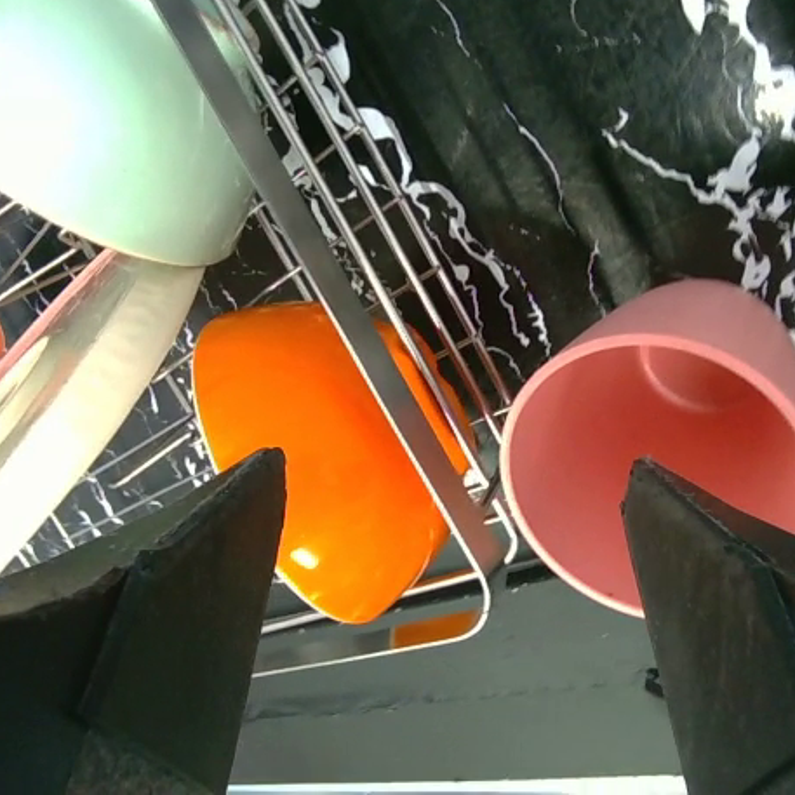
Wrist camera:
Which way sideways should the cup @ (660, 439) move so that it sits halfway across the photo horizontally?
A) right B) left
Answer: B
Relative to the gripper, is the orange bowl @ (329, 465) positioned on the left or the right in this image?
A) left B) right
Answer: A
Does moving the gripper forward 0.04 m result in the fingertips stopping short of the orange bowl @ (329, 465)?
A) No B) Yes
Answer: A
